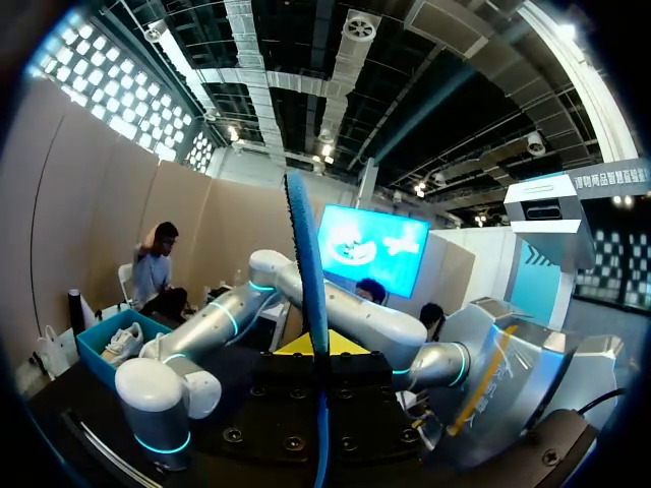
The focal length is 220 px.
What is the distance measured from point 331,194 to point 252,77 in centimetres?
500.9

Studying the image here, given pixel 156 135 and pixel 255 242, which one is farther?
pixel 156 135

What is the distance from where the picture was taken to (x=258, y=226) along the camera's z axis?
2424mm

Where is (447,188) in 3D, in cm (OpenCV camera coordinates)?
(435.3, -212.7, 649.7)

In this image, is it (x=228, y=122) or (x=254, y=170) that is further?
(x=254, y=170)

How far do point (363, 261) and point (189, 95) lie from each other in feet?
20.785

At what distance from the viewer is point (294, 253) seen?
2401mm

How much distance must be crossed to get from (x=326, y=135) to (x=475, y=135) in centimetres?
388.7

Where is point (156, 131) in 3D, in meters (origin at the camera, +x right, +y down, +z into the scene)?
(-4.295, -3.006, 3.624)

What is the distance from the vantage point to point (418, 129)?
423.1cm

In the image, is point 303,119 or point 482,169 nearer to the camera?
point 482,169

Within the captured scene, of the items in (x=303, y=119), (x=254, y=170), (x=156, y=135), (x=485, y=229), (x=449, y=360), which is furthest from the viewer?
(x=254, y=170)

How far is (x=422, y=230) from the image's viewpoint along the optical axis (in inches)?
62.55

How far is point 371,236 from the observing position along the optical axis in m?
1.854

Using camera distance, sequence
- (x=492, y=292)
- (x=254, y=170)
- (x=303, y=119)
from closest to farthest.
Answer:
(x=492, y=292)
(x=303, y=119)
(x=254, y=170)

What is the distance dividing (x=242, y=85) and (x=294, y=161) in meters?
3.810

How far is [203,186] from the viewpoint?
242.0cm

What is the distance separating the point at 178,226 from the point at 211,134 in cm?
591.7

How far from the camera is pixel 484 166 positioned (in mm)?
4060

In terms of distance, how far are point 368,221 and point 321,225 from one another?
1.677 ft

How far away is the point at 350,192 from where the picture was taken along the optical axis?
7.673 meters

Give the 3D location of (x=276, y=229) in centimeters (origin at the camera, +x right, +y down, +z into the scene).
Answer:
(-54.4, -22.4, 241.7)

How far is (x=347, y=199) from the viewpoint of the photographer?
7686 mm
